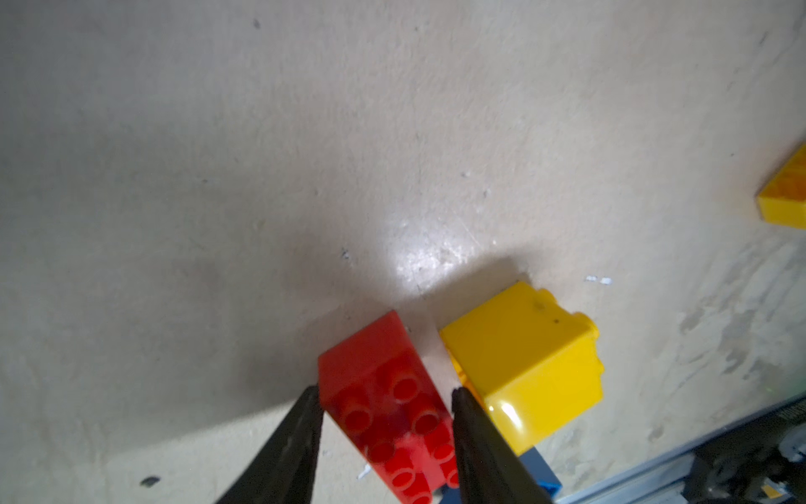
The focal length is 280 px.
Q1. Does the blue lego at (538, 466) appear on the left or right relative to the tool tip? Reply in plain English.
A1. To grasp the blue lego at (538, 466), the jaws have to slide right.

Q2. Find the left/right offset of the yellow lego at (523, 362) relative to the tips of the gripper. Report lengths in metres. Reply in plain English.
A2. To line the gripper up with the yellow lego at (523, 362), it needs to move 0.041 metres to the right.

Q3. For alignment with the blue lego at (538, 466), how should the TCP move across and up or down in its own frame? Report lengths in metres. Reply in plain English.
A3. To center the blue lego at (538, 466) on the tool axis, the gripper moves 0.067 metres to the right and 0.051 metres down.

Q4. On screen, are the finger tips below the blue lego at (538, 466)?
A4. No.

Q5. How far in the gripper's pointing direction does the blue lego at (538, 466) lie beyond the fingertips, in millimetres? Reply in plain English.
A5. The forward offset of the blue lego at (538, 466) from the gripper's fingertips along the gripper's axis is 9 millimetres.

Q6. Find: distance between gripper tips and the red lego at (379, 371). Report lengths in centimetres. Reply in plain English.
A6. The gap from the gripper tips to the red lego at (379, 371) is around 1.9 centimetres.

